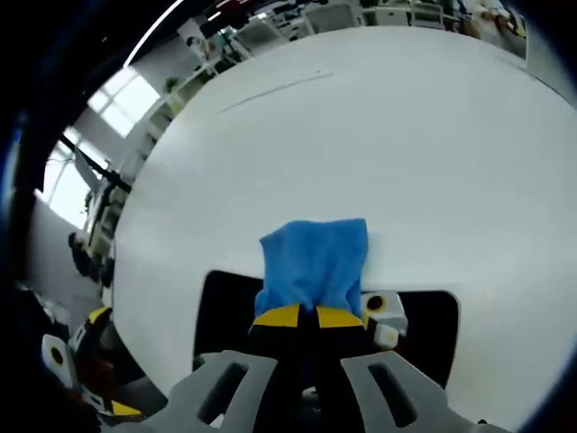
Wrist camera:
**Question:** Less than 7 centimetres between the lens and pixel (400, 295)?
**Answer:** nope

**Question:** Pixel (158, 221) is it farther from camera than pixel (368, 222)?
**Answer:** yep

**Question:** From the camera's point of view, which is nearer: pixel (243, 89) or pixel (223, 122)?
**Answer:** pixel (223, 122)

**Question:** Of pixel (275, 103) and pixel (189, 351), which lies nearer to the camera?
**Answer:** pixel (189, 351)

